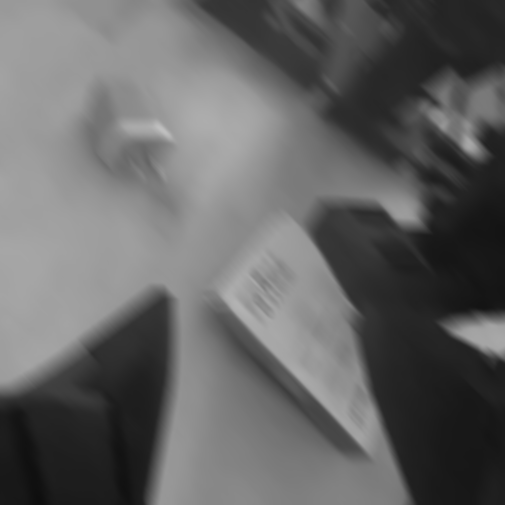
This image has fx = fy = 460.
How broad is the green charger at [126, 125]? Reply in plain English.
Best guess: 4.2 centimeters.
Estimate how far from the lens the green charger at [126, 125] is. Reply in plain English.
I'd say 22.9 centimeters.
